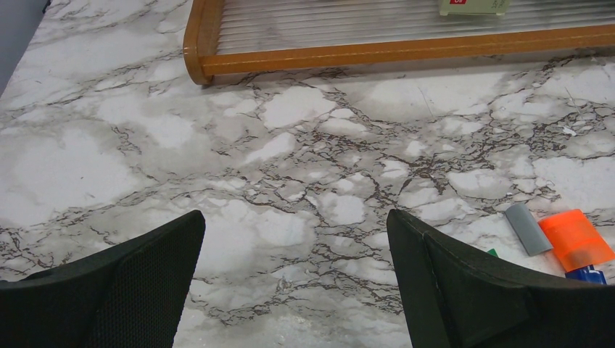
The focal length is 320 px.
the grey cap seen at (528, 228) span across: 1.3 cm
